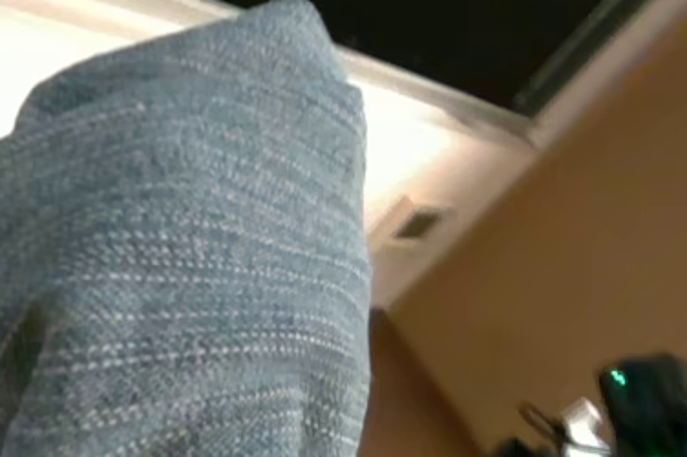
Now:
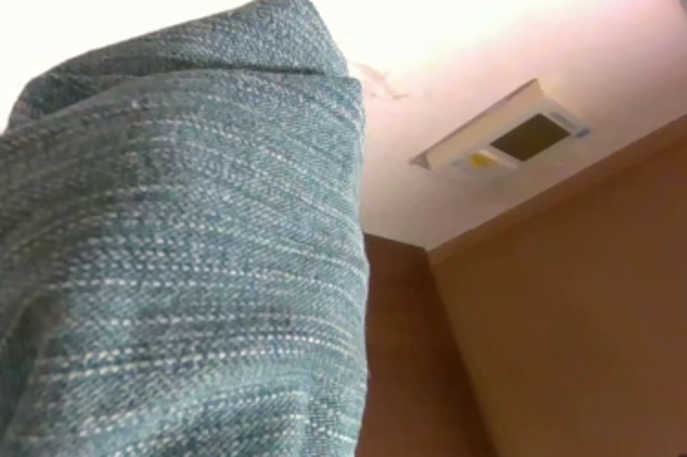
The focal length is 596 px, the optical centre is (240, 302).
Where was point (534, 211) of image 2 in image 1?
[446, 262]
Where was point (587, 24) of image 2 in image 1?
[422, 161]
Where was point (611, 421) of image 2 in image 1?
[543, 396]
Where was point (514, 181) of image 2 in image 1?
[423, 249]
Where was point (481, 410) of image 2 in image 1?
[456, 415]
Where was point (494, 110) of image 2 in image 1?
[387, 218]
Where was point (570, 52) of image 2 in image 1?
[420, 176]
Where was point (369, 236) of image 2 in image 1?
hidden
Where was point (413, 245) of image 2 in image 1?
[371, 308]
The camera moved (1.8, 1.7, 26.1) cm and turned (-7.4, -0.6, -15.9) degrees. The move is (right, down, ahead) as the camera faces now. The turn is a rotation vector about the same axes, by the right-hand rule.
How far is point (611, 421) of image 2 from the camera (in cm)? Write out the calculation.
In image 1: (543, 396)
Lens distortion: small
With the camera's turn undone = (543, 396) rotated by (7.4, 0.6, 15.9) degrees = (518, 398)
Parallax in x = 518 - 611 = -93 px
Pixels from centre = 518 - 240 = 278 px
Depth = (focal length × move right - pixels from centre × move ahead) / parallax = (596 × 1.8 - 278 × 26.1) / (-93) = (1072.8 - 7255.8) / (-93) = -6183 / (-93) = 66.5 cm
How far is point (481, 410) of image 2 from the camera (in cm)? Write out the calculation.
In image 1: (456, 415)
Lens distortion: small
With the camera's turn undone = (456, 415) rotated by (7.4, 0.6, 15.9) degrees = (430, 392)
Parallax in x = 430 - 481 = -51 px
Pixels from centre = 430 - 240 = 190 px
Depth = (focal length × move right - pixels from centre × move ahead) / parallax = (596 × 1.8 - 190 × 26.1) / (-51) = (1072.8 - 4959) / (-51) = -3886.2 / (-51) = 76.2 cm
